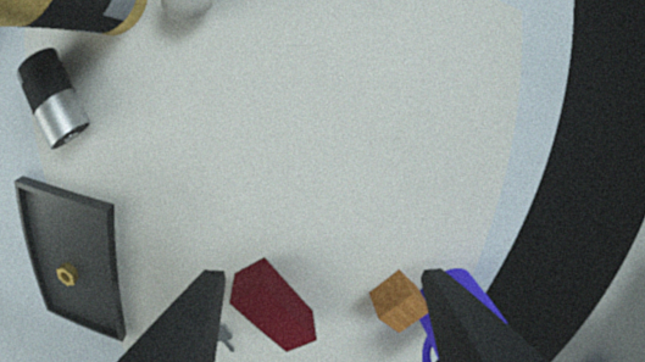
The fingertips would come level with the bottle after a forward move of 4 cm.
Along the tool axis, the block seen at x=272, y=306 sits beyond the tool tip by 5 cm.
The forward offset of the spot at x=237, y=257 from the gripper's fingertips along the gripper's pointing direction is 9 cm.
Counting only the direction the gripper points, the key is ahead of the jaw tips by 7 cm.
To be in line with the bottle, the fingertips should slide 10 cm to the left.
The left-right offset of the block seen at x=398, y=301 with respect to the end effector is 7 cm to the right.
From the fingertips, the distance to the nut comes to 24 cm.
